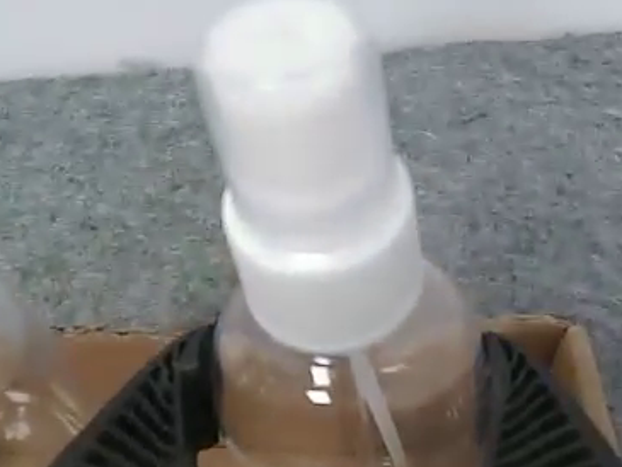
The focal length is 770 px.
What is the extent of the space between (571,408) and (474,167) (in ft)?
0.57

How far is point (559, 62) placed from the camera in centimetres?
29.4

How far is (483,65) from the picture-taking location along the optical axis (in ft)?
0.97

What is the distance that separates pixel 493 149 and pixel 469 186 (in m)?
0.02

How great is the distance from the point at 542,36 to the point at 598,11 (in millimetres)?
24

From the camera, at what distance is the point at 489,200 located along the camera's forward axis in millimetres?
259

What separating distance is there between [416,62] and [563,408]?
8.54 inches

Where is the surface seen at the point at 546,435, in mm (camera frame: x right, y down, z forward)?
(30, 26, 99)

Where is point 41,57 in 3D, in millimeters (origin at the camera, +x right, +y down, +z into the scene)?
(-105, -69, 311)

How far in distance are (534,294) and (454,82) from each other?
0.309 feet

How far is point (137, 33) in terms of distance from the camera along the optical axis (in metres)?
0.30

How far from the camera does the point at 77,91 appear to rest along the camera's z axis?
1.023ft

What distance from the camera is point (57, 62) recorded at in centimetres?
31.3

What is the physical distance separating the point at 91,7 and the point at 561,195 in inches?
7.29

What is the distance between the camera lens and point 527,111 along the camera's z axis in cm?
28.0

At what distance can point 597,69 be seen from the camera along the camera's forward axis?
0.954ft

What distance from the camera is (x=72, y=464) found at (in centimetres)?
9.3

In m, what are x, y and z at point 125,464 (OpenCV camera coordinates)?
(-0.022, 0.027, 0.095)
